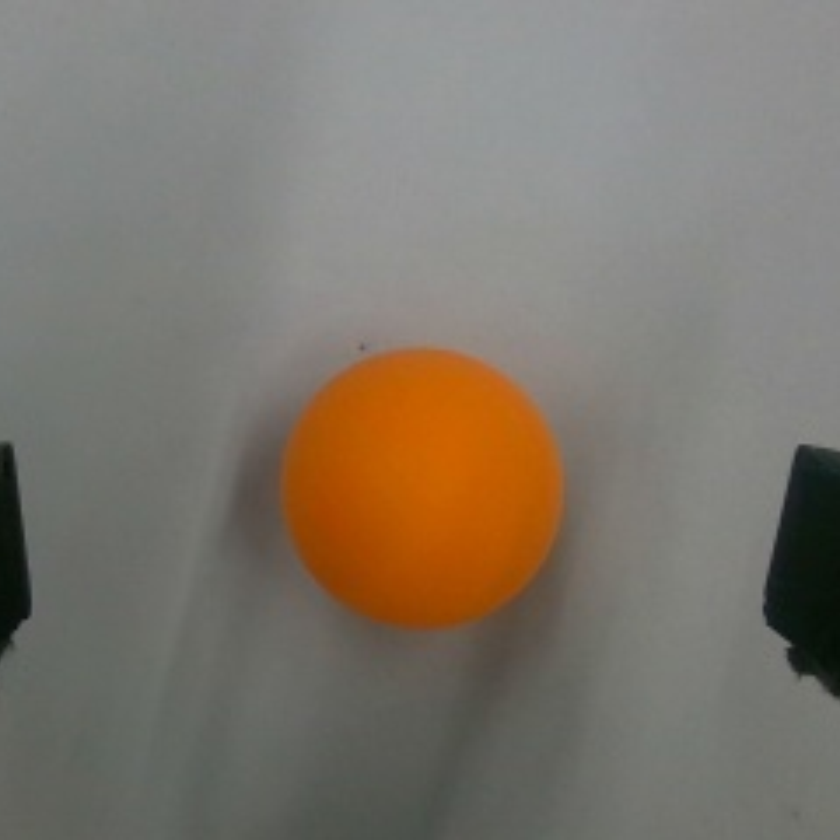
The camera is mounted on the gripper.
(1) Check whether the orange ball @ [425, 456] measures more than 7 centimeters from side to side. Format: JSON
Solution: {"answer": false}
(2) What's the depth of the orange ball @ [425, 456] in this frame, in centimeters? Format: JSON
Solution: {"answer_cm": 10.3}
